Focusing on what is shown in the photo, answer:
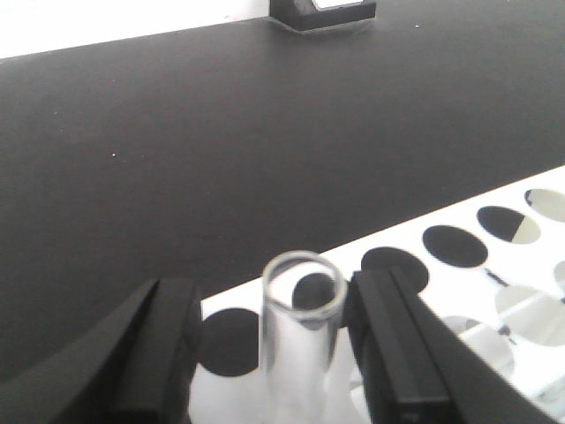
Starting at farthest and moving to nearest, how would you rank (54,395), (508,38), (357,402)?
1. (508,38)
2. (357,402)
3. (54,395)

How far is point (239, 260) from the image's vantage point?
28.2 centimetres

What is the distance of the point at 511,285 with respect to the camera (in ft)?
0.48

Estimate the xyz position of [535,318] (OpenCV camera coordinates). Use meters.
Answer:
(0.082, 0.039, 0.138)

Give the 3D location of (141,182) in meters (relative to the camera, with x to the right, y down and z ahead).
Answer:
(-0.105, -0.009, 0.345)

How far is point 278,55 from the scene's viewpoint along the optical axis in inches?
22.31

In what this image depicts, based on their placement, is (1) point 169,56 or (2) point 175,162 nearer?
(2) point 175,162

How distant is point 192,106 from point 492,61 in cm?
38.4

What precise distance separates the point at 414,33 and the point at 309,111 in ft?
0.98

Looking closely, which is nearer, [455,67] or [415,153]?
[415,153]

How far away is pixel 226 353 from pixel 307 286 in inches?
5.66

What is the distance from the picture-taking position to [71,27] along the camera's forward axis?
1.835ft

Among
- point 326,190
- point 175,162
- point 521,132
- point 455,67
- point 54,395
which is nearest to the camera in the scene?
point 54,395

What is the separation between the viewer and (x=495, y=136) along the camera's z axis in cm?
41.1

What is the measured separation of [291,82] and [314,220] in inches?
9.41

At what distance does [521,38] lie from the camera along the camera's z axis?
62.8 cm

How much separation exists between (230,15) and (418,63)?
0.961 ft

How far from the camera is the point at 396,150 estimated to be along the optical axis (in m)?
0.39

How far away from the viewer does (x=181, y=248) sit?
0.947 ft

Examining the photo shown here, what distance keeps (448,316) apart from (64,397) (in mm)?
112

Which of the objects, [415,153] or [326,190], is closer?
[326,190]

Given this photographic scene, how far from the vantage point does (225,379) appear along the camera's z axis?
121 mm

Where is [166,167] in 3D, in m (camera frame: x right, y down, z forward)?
(-0.090, -0.022, 0.363)
